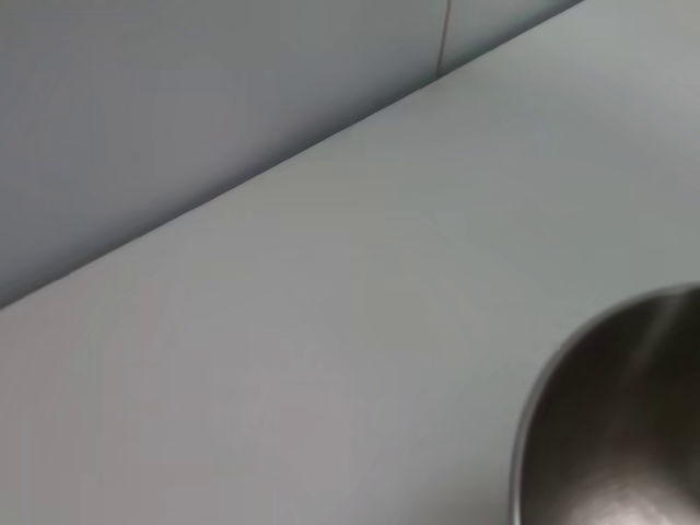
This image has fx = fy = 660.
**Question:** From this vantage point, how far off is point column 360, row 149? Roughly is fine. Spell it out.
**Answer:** forty-five centimetres

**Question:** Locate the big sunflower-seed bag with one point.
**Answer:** not in frame

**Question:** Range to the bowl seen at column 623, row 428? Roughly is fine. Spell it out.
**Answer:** twenty-six centimetres

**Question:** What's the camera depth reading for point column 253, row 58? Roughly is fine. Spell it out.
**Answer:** thirty-nine centimetres

